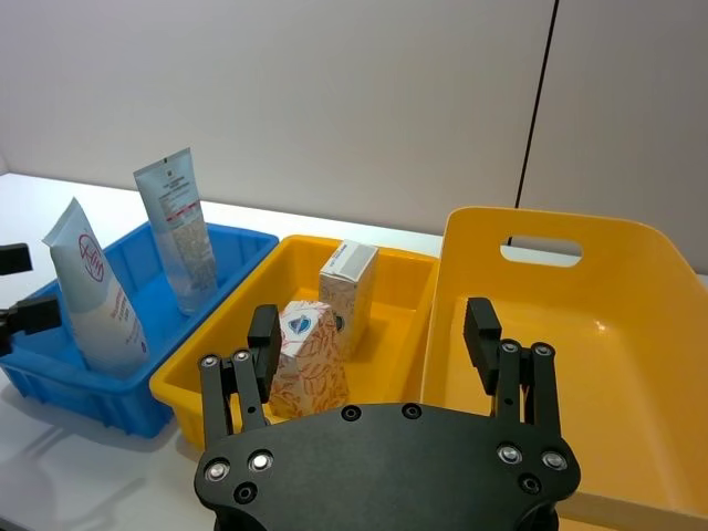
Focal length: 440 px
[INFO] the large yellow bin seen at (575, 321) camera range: 16.9in
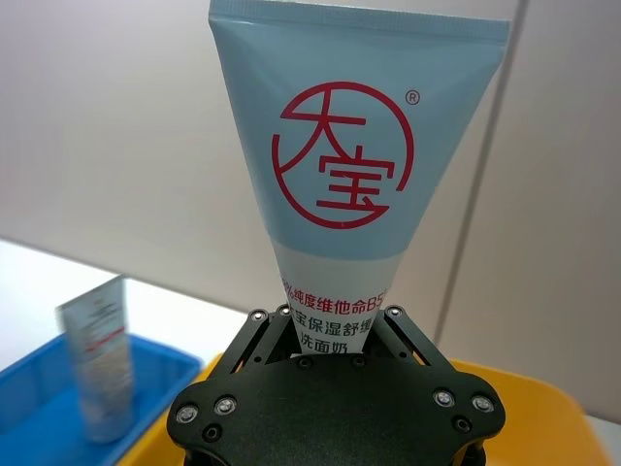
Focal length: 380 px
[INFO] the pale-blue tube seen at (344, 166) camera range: 3.6in
